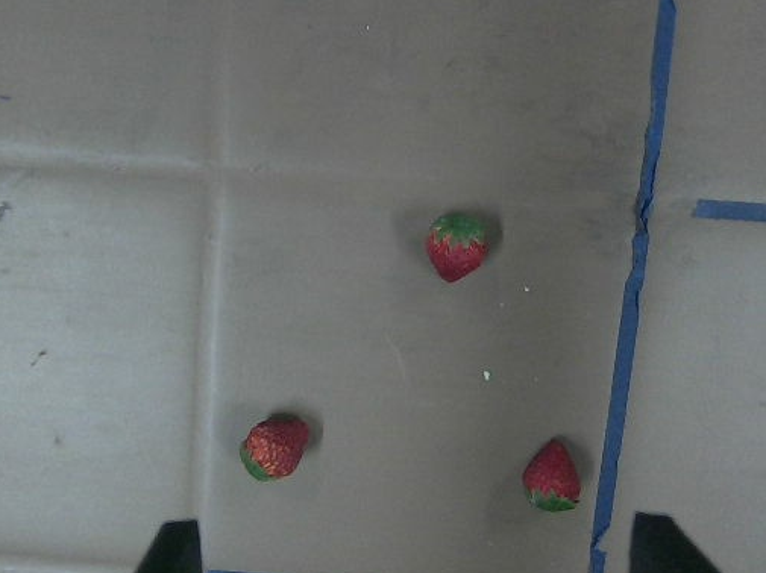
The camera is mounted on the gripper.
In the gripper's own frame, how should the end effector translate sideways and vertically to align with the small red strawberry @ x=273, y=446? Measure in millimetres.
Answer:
58 millimetres left, then 48 millimetres down
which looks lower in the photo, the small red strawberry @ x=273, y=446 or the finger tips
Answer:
the finger tips
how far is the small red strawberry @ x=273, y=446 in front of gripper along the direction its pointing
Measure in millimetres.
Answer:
198 millimetres
